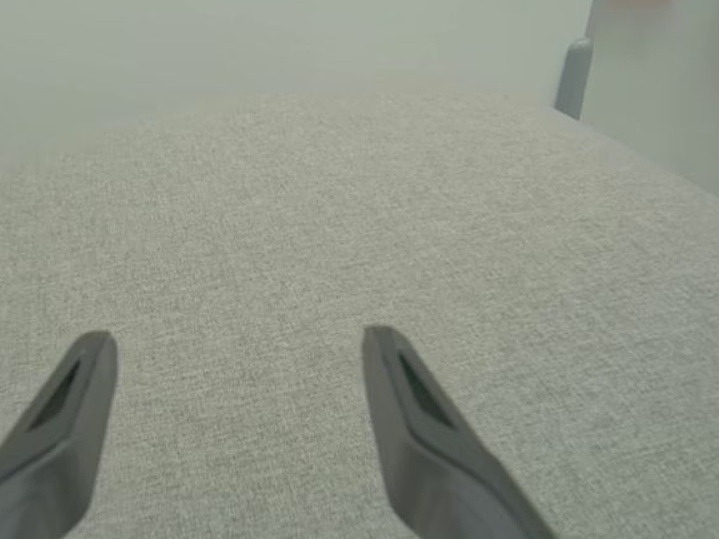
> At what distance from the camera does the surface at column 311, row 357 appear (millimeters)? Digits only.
240
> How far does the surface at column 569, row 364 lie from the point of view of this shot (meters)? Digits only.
0.251
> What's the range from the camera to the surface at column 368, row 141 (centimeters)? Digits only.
40.4
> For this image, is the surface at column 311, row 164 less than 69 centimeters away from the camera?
yes
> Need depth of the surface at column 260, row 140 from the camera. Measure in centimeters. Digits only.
40.1
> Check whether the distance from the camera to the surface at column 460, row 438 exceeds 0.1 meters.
no
